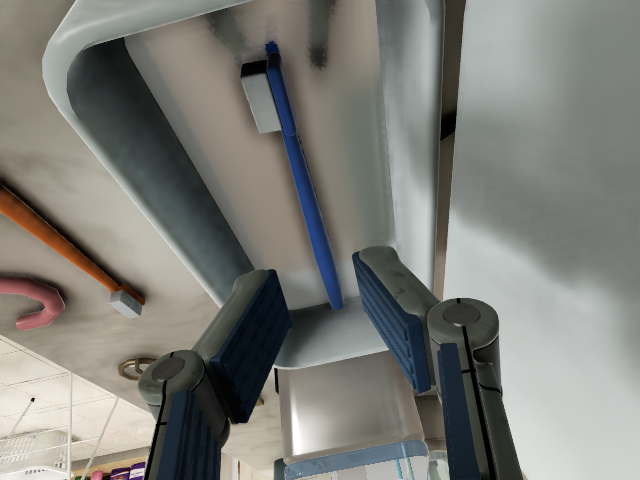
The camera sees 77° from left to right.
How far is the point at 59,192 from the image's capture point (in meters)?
0.23

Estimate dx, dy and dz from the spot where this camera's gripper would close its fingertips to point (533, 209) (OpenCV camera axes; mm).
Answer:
(57, -29, -17)

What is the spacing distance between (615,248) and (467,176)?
5.4 cm

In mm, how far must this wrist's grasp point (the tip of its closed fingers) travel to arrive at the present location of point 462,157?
66

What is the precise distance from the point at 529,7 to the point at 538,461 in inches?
7.47

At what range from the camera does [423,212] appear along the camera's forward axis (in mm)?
168

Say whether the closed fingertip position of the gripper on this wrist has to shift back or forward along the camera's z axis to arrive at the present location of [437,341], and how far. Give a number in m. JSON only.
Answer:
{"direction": "back", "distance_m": 0.039}

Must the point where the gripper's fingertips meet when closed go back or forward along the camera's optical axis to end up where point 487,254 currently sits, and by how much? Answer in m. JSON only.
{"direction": "forward", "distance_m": 0.019}

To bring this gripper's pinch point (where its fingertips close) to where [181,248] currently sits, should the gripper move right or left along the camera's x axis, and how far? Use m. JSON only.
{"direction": "left", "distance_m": 0.056}

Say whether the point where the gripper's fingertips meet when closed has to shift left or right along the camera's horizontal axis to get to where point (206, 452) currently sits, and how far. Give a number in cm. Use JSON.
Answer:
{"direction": "left", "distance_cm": 2.5}

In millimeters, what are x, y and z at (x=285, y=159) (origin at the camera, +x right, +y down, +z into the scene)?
(-16, -37, 185)

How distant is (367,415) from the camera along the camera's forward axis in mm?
332

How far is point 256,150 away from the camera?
0.18m

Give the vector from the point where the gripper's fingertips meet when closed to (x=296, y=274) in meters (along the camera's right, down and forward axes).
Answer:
(-0.015, 0.002, 0.131)

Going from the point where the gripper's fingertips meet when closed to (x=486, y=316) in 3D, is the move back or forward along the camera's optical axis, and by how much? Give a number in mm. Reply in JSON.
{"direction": "back", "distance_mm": 40}

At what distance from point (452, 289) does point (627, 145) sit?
126 millimetres

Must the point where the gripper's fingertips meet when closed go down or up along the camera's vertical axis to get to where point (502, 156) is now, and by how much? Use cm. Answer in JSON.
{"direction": "up", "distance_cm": 4.3}

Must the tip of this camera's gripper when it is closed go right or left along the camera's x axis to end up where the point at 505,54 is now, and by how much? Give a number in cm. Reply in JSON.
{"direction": "right", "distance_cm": 4.3}

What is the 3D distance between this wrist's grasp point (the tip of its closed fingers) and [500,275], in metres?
0.07

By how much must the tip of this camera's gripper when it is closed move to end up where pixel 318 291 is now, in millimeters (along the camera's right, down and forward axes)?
(-1, 15, 150)
